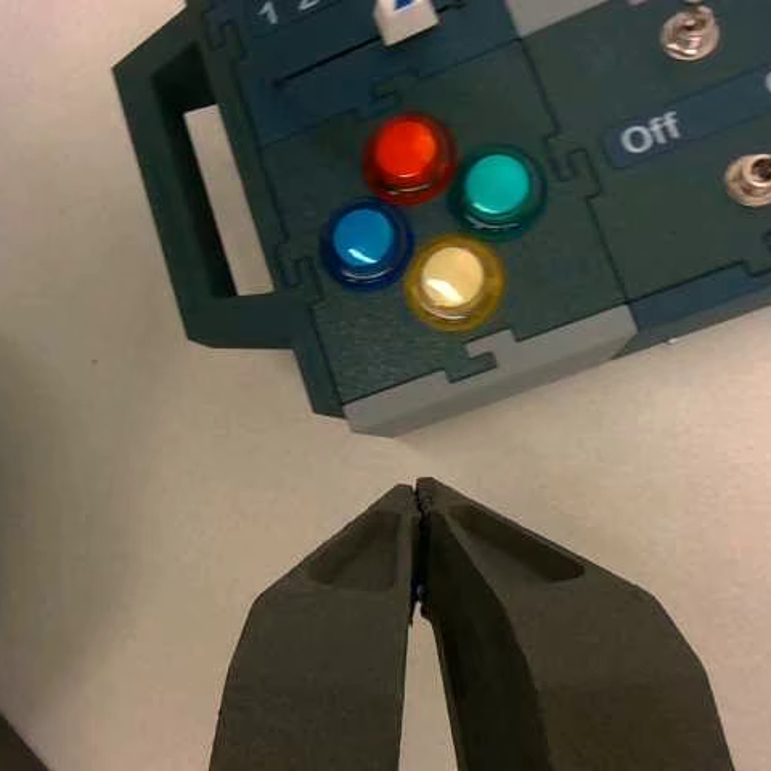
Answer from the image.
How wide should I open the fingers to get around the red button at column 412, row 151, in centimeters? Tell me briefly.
It's about 2.9cm across.

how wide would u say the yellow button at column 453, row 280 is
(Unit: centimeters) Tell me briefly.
About 3.2cm, judging by the image.

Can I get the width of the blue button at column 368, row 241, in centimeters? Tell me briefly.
2.9cm or so.

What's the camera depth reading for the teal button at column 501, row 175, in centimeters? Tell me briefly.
The depth is 21.8cm.

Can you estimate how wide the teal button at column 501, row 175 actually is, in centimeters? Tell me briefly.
Close to 2.1cm.

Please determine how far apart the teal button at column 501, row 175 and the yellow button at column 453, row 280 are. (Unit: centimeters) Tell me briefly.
Somewhere around 3.7cm.

